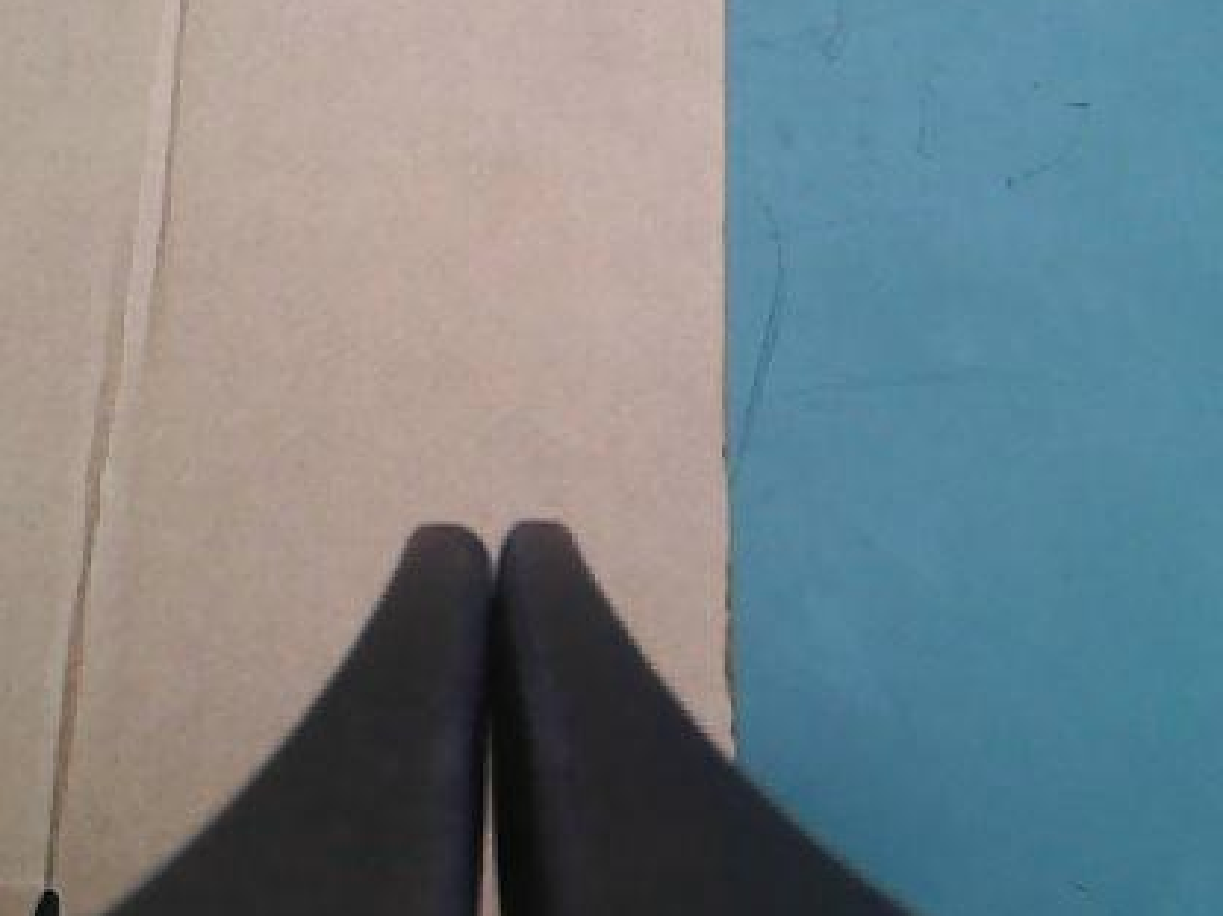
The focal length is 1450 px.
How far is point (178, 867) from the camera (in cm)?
7.2
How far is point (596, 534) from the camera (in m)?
0.24
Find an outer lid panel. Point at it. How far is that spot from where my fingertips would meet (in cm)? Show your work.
Where the fingertips would meet: pixel (481, 629), depth: about 12.2 cm
Outer lid panel: pixel (408, 139), depth: about 25.7 cm
Ahead = object depth - fingertip depth = 25.7 - 12.2 = 13.5 cm
Right of the fingertips: about -1.2 cm
Down from the fingertips: about -5.1 cm
Distance = sqrt(ahead^2 + right^2 + down^2) = sqrt(13.5^2 + (-1.2)^2 + (-5.1)^2) = 14.5 cm
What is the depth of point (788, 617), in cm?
23.2
